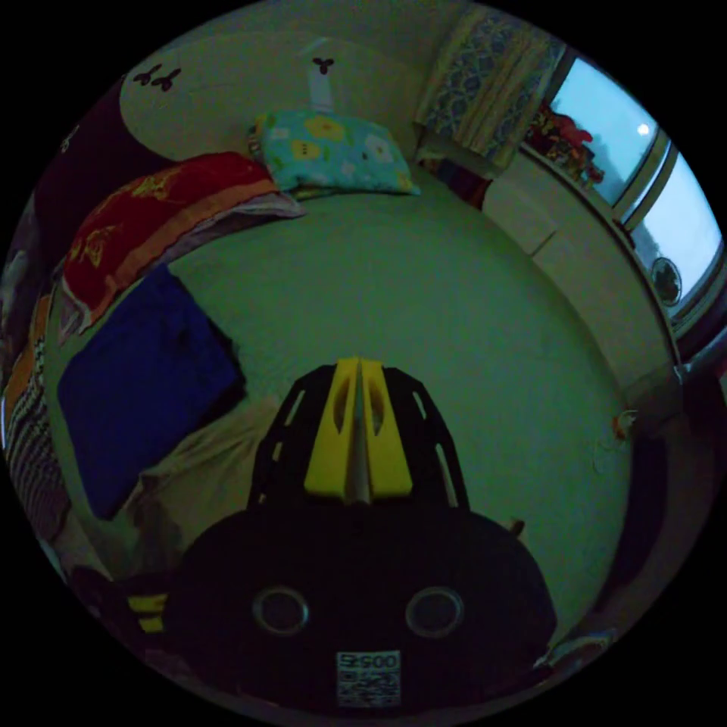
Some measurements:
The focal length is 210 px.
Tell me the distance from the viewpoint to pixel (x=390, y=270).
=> 0.507 meters
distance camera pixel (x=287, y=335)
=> 0.360 meters
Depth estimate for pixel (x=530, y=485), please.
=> 0.356 meters
